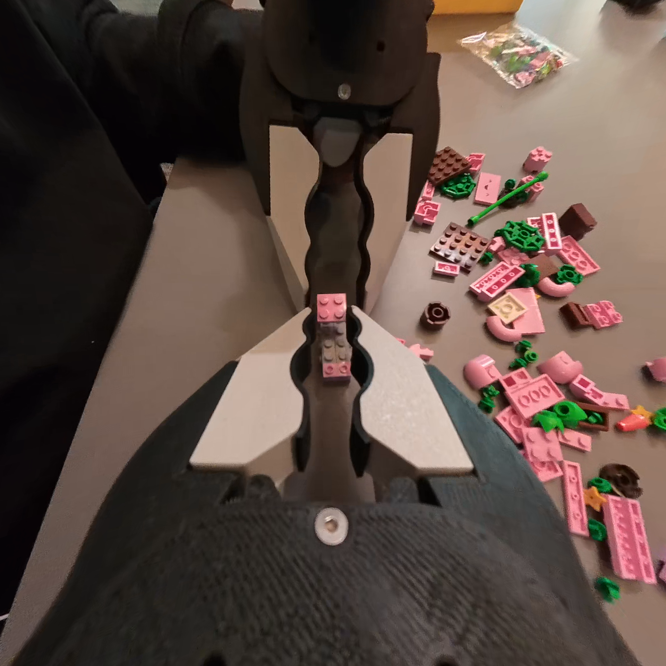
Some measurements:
**Question:** Report the point-to-point distance between the surface at x=433, y=284 and the surface at x=289, y=327.
[A] 3 cm [B] 6 cm [C] 1 cm [D] 12 cm
**Answer:** [D]

**Question:** Roughly how far is the surface at x=652, y=1 from the surface at x=618, y=72 in the actual scene?
[A] 46 cm [B] 9 cm [C] 26 cm [D] 15 cm
**Answer:** [D]

**Question:** What's the camera depth reading for the surface at x=408, y=503?
[A] 4 cm [B] 6 cm
**Answer:** [B]

**Question:** Does the surface at x=307, y=201 sit beyond the 10 cm mark from the camera?
[A] No [B] Yes
**Answer:** [B]

**Question:** What's the z-distance of the surface at x=652, y=1 from the camera?
[A] 325 cm [B] 32 cm [C] 69 cm [D] 150 cm
**Answer:** [B]

**Question:** Which has the larger distance to the camera, the surface at x=289, y=327 or the surface at x=569, y=204?
[A] the surface at x=569, y=204 [B] the surface at x=289, y=327
**Answer:** [A]

**Question:** How far are the surface at x=408, y=503 and the surface at x=307, y=201 from each other?
[A] 4 cm [B] 2 cm [C] 8 cm [D] 14 cm
**Answer:** [D]

**Question:** Need depth of the surface at x=433, y=284 from the camera.
[A] 19 cm [B] 7 cm [C] 12 cm [D] 32 cm
**Answer:** [A]

